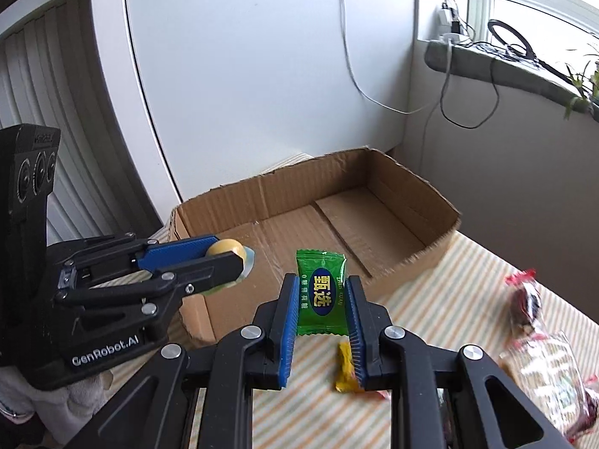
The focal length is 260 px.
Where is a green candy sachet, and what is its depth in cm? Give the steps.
Pixel: (320, 269)
Edge pixels: (321, 250), (322, 333)
Apparent span = √((322 - 321)² + (333 - 250)²) = 83 px
Physical span ≈ 3.9 cm
Depth = focal length · physical span / apparent span = 260 · 3.9 / 83 = 12.2 cm
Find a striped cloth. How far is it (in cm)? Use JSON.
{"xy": [294, 427], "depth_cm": 15.2}
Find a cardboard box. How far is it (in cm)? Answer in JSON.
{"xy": [355, 203], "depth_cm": 33.6}
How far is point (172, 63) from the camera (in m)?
0.23
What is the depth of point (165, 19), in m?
0.19
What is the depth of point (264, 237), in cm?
29.9
